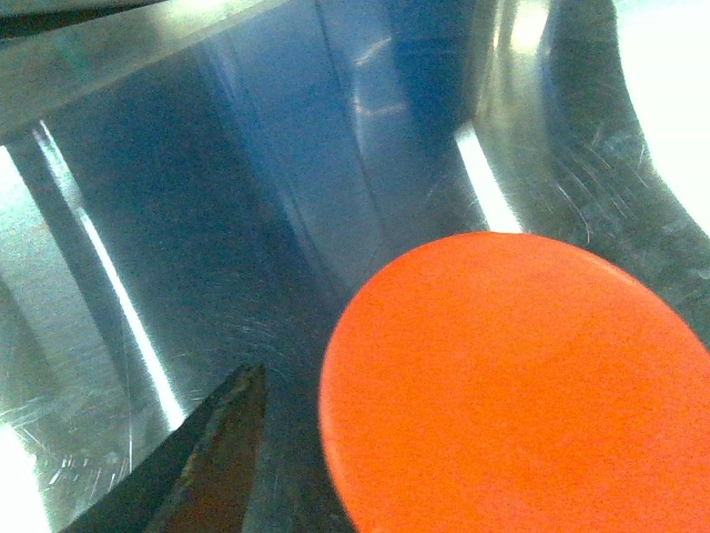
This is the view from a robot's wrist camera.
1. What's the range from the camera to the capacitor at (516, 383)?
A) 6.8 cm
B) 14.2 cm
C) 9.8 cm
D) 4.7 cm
A)
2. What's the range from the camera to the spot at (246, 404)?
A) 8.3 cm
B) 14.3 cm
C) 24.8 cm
A)
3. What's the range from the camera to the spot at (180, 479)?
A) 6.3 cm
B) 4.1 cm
A)
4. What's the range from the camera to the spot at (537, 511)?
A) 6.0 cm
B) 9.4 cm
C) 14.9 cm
A)
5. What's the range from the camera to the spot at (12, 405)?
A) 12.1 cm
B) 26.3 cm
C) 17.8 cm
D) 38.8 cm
A)
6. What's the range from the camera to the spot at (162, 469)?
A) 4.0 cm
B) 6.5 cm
B)
